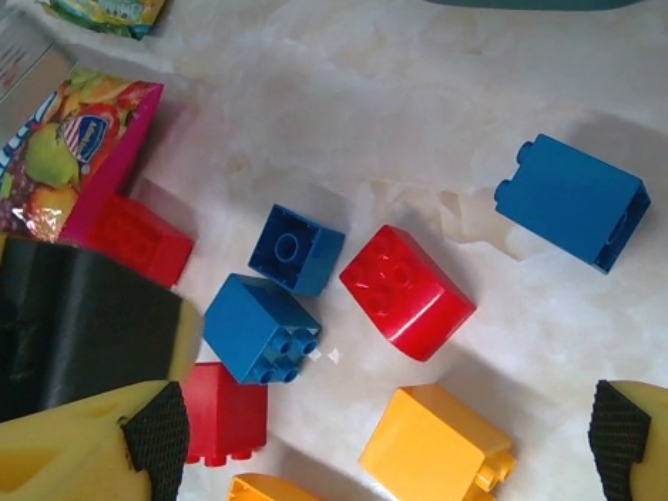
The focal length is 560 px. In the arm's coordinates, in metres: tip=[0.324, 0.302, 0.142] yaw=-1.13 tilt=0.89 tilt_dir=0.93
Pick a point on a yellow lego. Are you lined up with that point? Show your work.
Yellow lego: at (433, 451)
Going straight down, the gripper lands at: (572, 390)
Error right in the image ≈ -0.040 m
Error up in the image ≈ -0.019 m
Image right, in the arm's axes = (cos(yaw), sin(yaw)) = (cos(-1.13), sin(-1.13)) = (0.427, -0.904)
Image up, in the arm's axes = (-sin(yaw), cos(yaw)) = (0.904, 0.427)
Move = error right × image right + error up × image up = -0.040 × (0.427, -0.904) + (-0.019) × (0.904, 0.427) = (-0.034, 0.028) m
Target = tip + move = (0.324, 0.302) + (-0.034, 0.028) = (0.290, 0.330) m
Length of the move = √((-0.034)² + 0.028²) = 0.044 m
Lined up (within 0.02 m)? 0.044 ≥ 0.02, so no
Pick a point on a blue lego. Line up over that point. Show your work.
Blue lego: at (566, 195)
Going straight down, the gripper lands at: (572, 390)
Error right in the image ≈ 0.012 m
Error up in the image ≈ 0.063 m
Image right, in the arm's axes = (cos(yaw), sin(yaw)) = (cos(-1.13), sin(-1.13)) = (0.427, -0.904)
Image up, in the arm's axes = (-sin(yaw), cos(yaw)) = (0.904, 0.427)
Move = error right × image right + error up × image up = 0.012 × (0.427, -0.904) + 0.063 × (0.904, 0.427) = (0.062, 0.016) m
Target = tip + move = (0.324, 0.302) + (0.062, 0.016) = (0.386, 0.318) m
Length of the move = √(0.062² + 0.016²) = 0.064 m
Already lined up (within 0.02 m)? 0.064 ≥ 0.02, so no
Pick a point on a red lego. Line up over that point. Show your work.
Red lego: at (398, 285)
Going straight down, the gripper lands at: (572, 390)
Error right in the image ≈ -0.059 m
Error up in the image ≈ 0.040 m
Image right, in the arm's axes = (cos(yaw), sin(yaw)) = (cos(-1.13), sin(-1.13)) = (0.427, -0.904)
Image up, in the arm's axes = (-sin(yaw), cos(yaw)) = (0.904, 0.427)
Move = error right × image right + error up × image up = -0.059 × (0.427, -0.904) + 0.040 × (0.904, 0.427) = (0.011, 0.070) m
Target = tip + move = (0.324, 0.302) + (0.011, 0.070) = (0.335, 0.372) m
Length of the move = √(0.011² + 0.070²) = 0.071 m
Already lined up (within 0.02 m)? 0.071 ≥ 0.02, so no
